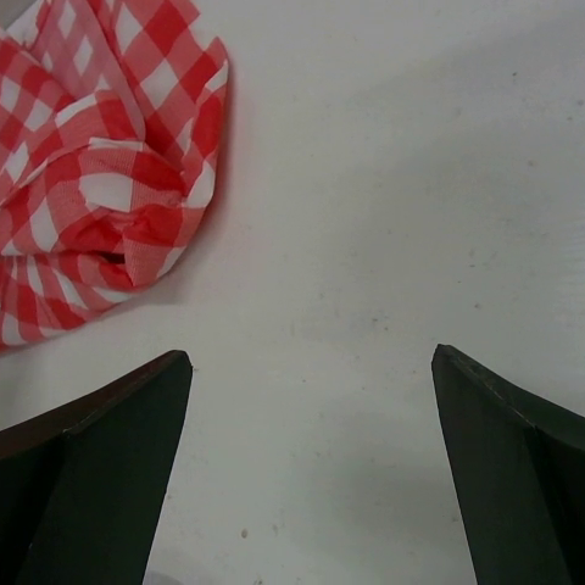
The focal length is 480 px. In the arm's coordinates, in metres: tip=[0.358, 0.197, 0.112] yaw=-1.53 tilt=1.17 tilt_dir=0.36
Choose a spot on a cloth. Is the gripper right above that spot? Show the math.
Cloth: pixel (74, 189)
Going straight down, the gripper lands at: (425, 366)
Error right in the picture ≈ -0.177 m
Error up in the picture ≈ 0.104 m
Picture right, in the arm's axes = (cos(yaw), sin(yaw)) = (cos(-1.53), sin(-1.53)) = (0.041, -0.999)
Picture up, in the arm's axes = (-sin(yaw), cos(yaw)) = (0.999, 0.041)
Move = error right · picture right + error up · picture up = -0.177 · (0.041, -0.999) + 0.104 · (0.999, 0.041) = (0.097, 0.181) m
New position = tip + move = (0.358, 0.197) + (0.097, 0.181) = (0.455, 0.378) m
Length of the move = √(0.097² + 0.181²) = 0.205 m
Lined up (within 0.02 m)? 0.205 ≥ 0.02, so no
